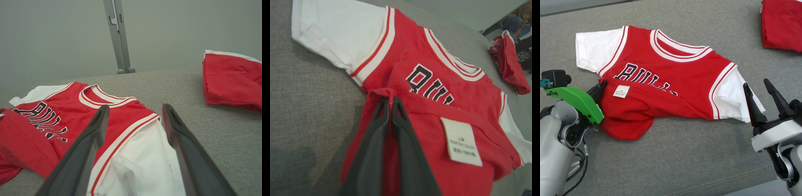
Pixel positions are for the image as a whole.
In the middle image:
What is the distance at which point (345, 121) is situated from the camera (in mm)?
107

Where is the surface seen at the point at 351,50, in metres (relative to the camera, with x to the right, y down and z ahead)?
(-0.048, -0.047, 0.124)

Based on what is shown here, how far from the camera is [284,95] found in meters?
0.088

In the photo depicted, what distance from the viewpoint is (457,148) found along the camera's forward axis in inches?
3.53

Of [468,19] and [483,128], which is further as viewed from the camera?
[468,19]

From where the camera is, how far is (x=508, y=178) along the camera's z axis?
24.9 centimetres

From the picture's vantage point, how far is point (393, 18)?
184 mm

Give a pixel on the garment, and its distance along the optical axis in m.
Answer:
(429,67), 0.160 m

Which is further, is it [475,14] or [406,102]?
[475,14]

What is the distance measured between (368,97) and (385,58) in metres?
0.055

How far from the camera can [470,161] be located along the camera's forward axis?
0.088 metres

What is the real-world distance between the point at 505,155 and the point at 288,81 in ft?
0.669

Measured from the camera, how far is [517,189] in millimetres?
273

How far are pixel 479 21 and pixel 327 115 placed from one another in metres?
1.095

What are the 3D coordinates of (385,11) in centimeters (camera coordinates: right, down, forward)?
(-2.1, -12.4, 18.2)

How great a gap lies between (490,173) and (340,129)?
12.3 centimetres

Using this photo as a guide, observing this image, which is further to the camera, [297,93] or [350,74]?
[350,74]

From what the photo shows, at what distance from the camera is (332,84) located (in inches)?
4.35
